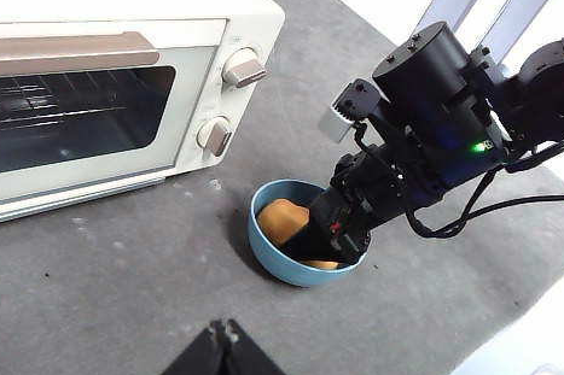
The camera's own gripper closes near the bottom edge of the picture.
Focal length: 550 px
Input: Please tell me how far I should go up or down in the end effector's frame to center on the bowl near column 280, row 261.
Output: Down: 0.134 m.
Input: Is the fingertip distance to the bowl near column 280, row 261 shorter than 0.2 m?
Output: No.
